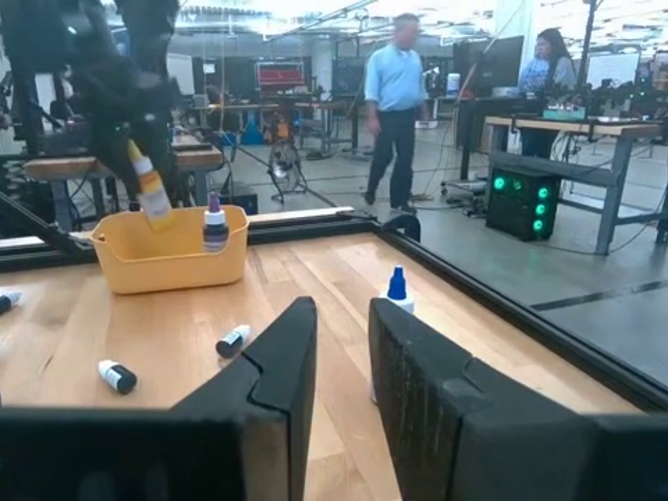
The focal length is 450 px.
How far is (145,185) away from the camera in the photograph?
53.3 cm

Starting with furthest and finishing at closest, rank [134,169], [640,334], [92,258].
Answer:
[640,334] > [92,258] > [134,169]

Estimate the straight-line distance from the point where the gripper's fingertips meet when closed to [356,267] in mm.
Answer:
565

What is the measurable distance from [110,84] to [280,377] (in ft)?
1.64

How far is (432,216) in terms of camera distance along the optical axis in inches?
162.64

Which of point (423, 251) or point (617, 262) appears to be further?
point (617, 262)

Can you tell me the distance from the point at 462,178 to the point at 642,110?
1587 millimetres

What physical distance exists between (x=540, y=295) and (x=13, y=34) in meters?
2.67

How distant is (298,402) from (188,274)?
0.54 meters

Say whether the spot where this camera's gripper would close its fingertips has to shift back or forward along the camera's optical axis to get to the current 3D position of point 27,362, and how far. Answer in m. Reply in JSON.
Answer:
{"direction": "forward", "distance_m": 0.313}

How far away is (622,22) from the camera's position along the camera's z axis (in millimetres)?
3796

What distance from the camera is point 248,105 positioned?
4.55 metres

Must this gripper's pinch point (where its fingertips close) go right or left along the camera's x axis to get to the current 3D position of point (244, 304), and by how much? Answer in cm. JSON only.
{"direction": "left", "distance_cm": 11.5}

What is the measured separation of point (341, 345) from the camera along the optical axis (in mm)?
465

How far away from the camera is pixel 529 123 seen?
121.01 inches

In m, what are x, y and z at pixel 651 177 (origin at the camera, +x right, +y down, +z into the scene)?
(2.560, -0.591, 3.795)

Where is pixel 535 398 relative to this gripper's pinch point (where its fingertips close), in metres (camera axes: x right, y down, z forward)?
(0.025, 0.002, -0.047)

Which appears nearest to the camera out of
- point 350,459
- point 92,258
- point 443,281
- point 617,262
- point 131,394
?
point 350,459

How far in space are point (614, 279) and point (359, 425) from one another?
299.1 cm

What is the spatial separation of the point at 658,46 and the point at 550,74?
3.133 ft

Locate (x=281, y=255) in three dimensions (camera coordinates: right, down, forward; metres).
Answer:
(-0.086, 0.008, 0.726)

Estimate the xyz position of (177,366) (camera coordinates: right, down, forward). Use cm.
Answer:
(-15.1, 11.2, 42.4)

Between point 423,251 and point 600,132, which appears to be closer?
point 423,251

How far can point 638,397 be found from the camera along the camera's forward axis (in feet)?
1.29

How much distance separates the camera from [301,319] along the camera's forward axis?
0.297 feet

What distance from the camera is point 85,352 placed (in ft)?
1.45

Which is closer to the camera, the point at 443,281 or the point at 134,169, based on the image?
the point at 134,169
